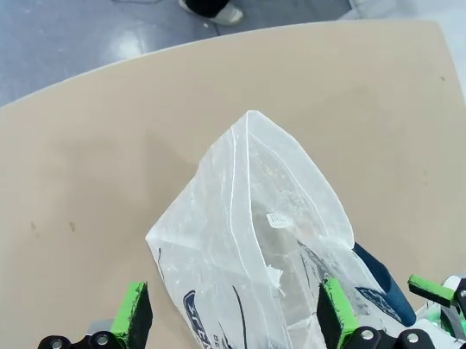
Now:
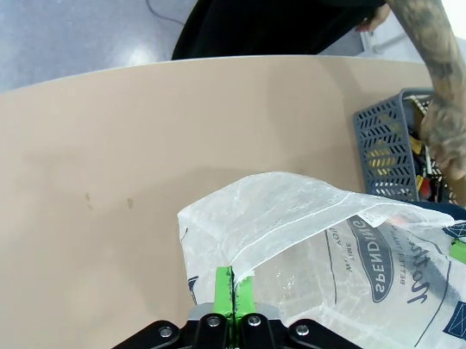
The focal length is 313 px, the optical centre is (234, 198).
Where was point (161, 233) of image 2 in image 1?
[110, 254]
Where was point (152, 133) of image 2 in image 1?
[85, 153]
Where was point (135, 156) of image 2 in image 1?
[71, 180]
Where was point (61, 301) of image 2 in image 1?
[30, 329]
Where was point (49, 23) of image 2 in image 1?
[20, 35]
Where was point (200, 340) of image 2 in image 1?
on the gripper
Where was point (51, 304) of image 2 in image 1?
[22, 333]
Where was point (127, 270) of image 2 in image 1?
[83, 294]
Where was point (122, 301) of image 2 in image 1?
[85, 324]
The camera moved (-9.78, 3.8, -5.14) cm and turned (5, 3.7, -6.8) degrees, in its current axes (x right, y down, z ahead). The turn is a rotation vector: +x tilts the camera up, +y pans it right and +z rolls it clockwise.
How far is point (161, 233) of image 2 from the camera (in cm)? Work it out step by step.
Same point in image 1: (110, 254)
Lens distortion: too large to triangulate
Depth by eye ≈ 41.9 cm
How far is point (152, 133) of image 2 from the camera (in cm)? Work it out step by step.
Same point in image 1: (85, 153)
Lens distortion: too large to triangulate
Depth by eye ≈ 41.4 cm
